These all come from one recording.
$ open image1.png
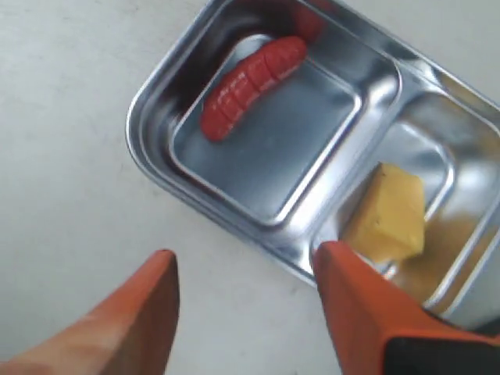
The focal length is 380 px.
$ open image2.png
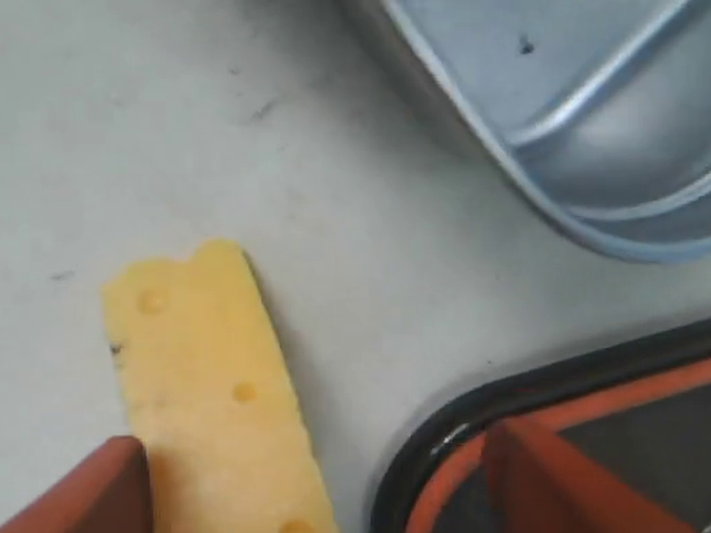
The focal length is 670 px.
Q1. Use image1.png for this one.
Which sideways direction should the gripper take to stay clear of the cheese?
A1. Left

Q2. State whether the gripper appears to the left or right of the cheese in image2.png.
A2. Right

